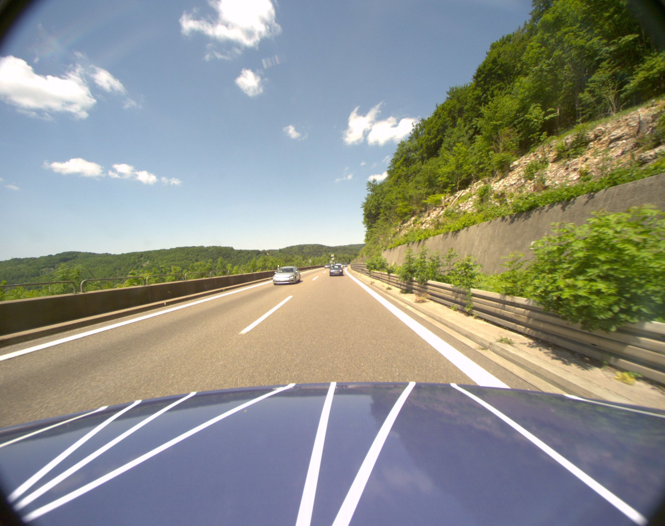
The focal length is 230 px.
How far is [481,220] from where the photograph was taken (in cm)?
992

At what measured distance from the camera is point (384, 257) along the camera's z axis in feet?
83.6

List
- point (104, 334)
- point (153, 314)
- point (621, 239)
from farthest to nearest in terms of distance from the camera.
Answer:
point (153, 314) → point (104, 334) → point (621, 239)

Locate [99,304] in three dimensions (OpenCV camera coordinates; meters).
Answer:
(-7.55, 1.24, 7.54)

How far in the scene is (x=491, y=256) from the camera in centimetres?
771

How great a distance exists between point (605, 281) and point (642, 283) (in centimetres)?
30

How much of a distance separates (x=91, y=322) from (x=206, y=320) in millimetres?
3104

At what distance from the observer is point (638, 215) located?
414cm

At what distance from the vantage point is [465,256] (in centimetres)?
932

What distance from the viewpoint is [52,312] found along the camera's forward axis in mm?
6274

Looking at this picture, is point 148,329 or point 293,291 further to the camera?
point 293,291

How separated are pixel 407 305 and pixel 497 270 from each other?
2.97m

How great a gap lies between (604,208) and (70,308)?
43.9ft

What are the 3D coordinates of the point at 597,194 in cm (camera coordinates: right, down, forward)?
(552, -148, 490)

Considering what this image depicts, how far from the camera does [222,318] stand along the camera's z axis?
25.4 feet

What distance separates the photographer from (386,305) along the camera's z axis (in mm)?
9355

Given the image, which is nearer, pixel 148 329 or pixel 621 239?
pixel 621 239

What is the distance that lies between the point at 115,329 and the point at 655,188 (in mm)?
12513

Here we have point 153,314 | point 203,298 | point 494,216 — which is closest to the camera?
point 153,314

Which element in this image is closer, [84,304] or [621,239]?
[621,239]

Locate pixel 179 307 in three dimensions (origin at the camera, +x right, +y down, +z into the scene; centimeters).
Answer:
(-653, 178, 989)

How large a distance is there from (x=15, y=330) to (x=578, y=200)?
531 inches

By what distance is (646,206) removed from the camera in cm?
406
